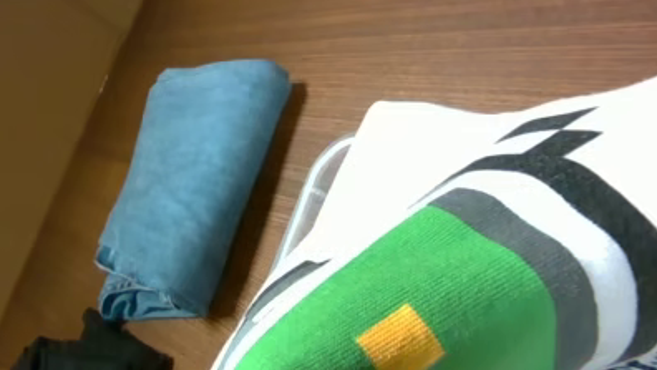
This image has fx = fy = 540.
- Does the camera see the surface at 287,75 from a shorter distance than the surface at 481,277?
- no
- From where the camera stands, is the surface at 294,319 or the surface at 458,24 closer? Reply in plain English.
- Looking at the surface at 294,319 and the surface at 458,24, the camera sits closer to the surface at 294,319.
- How much distance separates the camera from the surface at 334,27? Reply in plain English.
- In this image, the depth of the surface at 334,27 is roughly 471 mm.
- Compute the depth of the surface at 518,38 in camera coordinates. Reply in plain English.
- Relative to the camera, the surface at 518,38 sits at a depth of 369 mm.
- Tell me how far into the scene the surface at 193,277 sits, measured from the camera. Reply in plain English.
- Looking through the camera, the surface at 193,277 is about 399 mm away.
